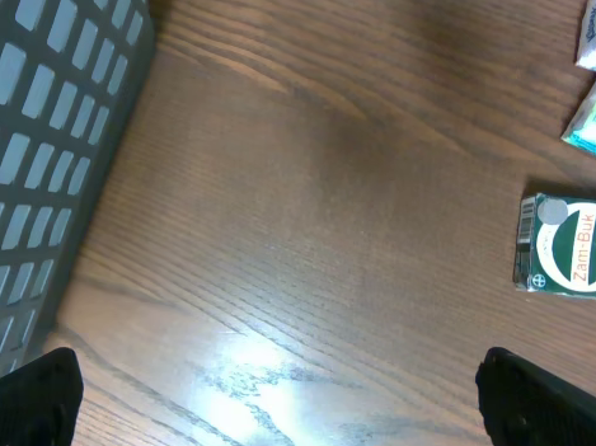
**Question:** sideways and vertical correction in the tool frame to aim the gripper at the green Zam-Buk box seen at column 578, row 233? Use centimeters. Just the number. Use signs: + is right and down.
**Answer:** [19.1, 4.4]

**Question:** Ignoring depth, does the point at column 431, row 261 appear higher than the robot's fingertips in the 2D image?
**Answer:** yes

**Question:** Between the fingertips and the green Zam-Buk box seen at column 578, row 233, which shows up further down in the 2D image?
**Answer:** the fingertips

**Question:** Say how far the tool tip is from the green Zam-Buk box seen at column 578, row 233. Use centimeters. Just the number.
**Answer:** 25.2

